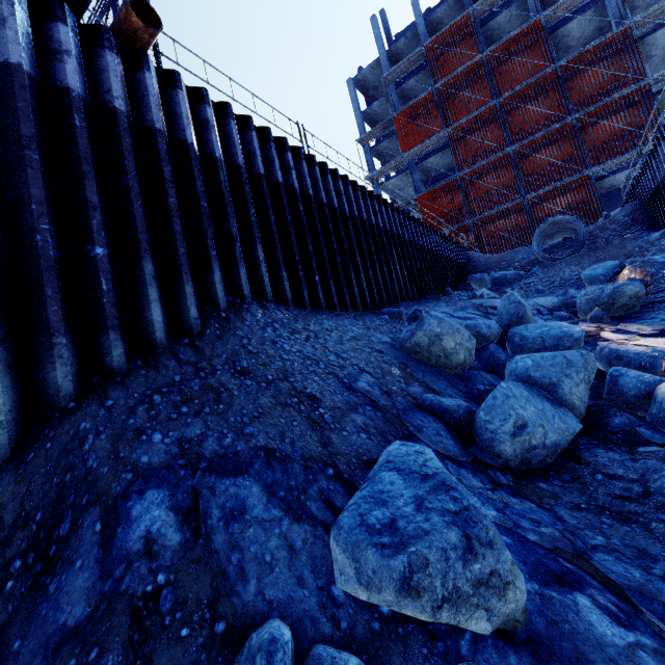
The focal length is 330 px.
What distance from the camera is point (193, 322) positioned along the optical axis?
4.49 meters

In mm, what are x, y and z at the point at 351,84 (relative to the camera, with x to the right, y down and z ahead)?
(2020, -26039, 34938)

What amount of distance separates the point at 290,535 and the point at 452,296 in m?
11.5

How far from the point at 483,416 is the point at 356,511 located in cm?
246

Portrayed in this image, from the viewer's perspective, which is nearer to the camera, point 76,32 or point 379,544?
point 379,544

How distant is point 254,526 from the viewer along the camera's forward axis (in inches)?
98.9

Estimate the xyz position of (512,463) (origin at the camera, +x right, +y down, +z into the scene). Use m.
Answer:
(2.00, 1.46, 3.69)

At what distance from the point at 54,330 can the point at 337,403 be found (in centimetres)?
299

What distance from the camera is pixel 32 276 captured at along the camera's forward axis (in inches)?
129

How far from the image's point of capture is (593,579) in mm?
2232

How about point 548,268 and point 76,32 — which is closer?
point 76,32

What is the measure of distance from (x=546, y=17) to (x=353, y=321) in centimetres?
3209

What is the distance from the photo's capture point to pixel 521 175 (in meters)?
26.6

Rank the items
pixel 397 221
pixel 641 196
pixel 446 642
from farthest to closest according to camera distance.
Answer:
pixel 641 196, pixel 397 221, pixel 446 642

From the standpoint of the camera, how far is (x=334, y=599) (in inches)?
85.2

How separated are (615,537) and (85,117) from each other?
6984mm

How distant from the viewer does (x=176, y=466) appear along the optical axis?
2832 mm

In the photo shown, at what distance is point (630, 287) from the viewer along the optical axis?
8.02 m

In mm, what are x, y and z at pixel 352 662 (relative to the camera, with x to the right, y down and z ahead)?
(104, 1700, 1714)

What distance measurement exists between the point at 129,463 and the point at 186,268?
8.88 ft

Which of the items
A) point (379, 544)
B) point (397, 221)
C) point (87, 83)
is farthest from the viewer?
point (397, 221)

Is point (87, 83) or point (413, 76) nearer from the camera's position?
point (87, 83)

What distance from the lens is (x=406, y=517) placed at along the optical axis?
6.14 ft
